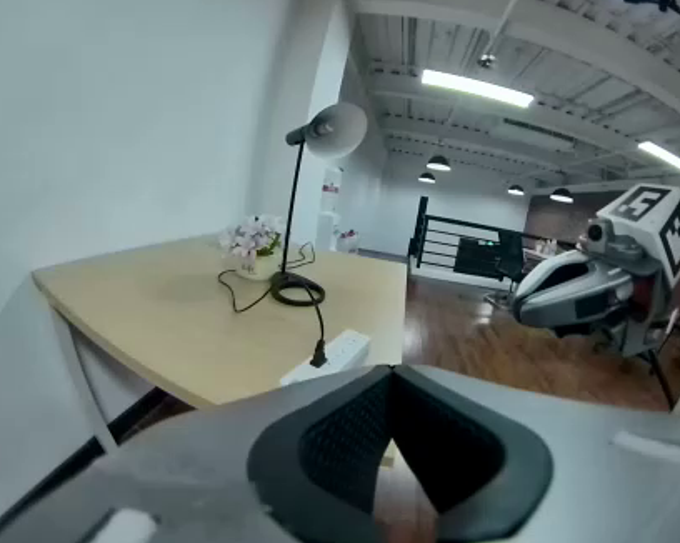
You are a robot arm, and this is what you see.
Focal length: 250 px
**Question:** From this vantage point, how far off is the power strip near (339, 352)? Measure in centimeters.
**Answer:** 42.2 cm

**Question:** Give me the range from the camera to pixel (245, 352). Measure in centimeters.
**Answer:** 44.3 cm

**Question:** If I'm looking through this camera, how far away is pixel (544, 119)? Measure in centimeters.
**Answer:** 222.3 cm

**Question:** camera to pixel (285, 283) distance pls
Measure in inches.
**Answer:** 28.2 in

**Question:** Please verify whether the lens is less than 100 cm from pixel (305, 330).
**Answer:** yes

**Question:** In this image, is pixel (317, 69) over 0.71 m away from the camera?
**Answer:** yes

